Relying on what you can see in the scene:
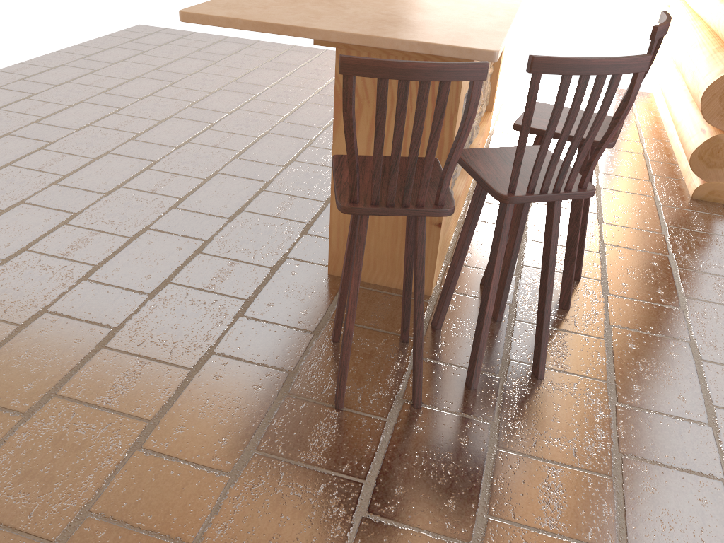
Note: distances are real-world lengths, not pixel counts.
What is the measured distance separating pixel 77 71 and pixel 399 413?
5028 mm

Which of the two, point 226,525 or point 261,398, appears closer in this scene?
point 226,525

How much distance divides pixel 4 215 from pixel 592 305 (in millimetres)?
3192

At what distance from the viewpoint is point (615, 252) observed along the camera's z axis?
3.55 meters

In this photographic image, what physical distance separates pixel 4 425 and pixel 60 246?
1.27 m

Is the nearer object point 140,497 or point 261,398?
point 140,497

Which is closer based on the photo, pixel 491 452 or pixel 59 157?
pixel 491 452

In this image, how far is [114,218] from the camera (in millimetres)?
3536

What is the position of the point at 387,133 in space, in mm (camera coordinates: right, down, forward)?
(109, -595, 2714)

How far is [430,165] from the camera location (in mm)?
1883

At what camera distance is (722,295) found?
324 cm

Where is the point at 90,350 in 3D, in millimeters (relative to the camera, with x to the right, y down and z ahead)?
(-1122, 326, 2595)

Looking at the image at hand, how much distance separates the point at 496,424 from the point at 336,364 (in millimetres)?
686

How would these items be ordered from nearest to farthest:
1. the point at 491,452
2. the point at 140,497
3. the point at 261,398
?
the point at 140,497 → the point at 491,452 → the point at 261,398

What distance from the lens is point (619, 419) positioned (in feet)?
8.00

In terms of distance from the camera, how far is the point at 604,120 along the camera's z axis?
2.82 m

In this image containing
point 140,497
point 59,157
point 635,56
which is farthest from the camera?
point 59,157

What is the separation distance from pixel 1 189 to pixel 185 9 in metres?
2.10

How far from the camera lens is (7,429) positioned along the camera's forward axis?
7.28 feet

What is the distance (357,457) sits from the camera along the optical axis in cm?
220

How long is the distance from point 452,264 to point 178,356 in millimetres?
1205

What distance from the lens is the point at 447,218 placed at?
3.34m

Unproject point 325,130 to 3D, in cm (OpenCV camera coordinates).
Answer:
(-29, -111, 492)
